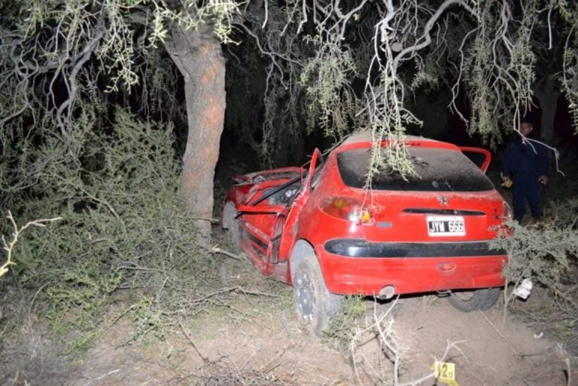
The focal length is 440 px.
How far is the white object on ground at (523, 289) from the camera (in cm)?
419.5
